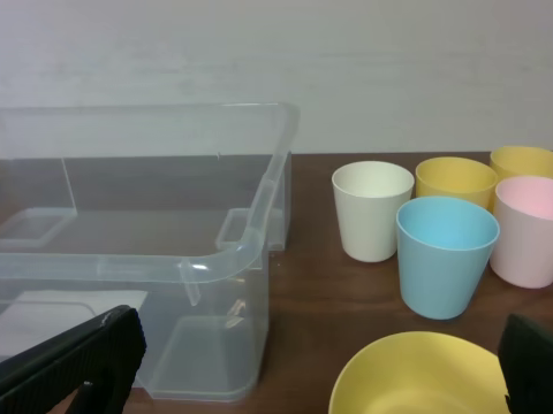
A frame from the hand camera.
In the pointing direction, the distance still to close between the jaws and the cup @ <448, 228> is 213 mm.
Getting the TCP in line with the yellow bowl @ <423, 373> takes 71 mm to the right and 134 mm down.
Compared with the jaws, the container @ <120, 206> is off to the left.
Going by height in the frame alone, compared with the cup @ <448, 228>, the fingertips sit lower.
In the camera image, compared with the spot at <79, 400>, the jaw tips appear higher.
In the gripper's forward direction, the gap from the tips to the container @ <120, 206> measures 347 mm.
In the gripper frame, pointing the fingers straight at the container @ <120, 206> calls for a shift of 245 mm to the left and 122 mm down.
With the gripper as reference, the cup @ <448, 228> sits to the right.
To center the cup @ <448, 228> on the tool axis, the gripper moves 113 mm to the right and 80 mm down.
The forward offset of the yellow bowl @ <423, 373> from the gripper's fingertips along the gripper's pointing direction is 108 mm.
